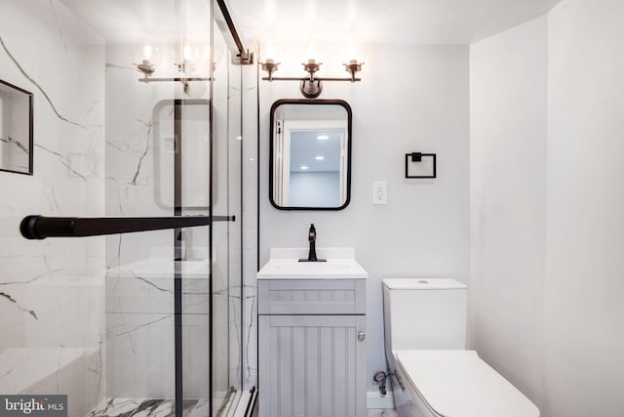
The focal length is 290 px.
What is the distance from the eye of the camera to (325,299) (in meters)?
1.35

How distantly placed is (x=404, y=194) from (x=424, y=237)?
30cm

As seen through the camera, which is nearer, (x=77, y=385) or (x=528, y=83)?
(x=77, y=385)

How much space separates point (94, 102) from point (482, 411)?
1.48 meters

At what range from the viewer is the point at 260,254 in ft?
5.78

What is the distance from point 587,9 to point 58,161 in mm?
2044

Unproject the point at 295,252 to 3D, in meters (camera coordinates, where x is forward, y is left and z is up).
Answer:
(1.77, 0.10, -0.27)

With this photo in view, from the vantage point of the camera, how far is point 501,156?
5.57 feet

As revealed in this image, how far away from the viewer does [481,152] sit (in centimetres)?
179

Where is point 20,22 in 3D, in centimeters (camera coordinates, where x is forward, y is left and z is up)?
(42, 43, 27)

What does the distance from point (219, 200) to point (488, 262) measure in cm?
162

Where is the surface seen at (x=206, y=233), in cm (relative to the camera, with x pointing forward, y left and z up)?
(116, 43, -10)

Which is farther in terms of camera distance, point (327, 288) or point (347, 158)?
point (347, 158)

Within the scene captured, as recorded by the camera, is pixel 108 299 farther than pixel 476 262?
No

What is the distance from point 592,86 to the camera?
1276 millimetres

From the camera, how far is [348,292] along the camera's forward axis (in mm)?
1358

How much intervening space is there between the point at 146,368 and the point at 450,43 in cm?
220

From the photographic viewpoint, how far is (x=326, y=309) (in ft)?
4.43

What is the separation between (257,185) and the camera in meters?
1.76

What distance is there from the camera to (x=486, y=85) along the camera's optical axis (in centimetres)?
178

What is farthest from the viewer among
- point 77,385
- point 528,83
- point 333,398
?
point 528,83

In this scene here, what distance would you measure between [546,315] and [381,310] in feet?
2.80

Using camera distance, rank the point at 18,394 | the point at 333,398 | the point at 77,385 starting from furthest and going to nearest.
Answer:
1. the point at 333,398
2. the point at 77,385
3. the point at 18,394
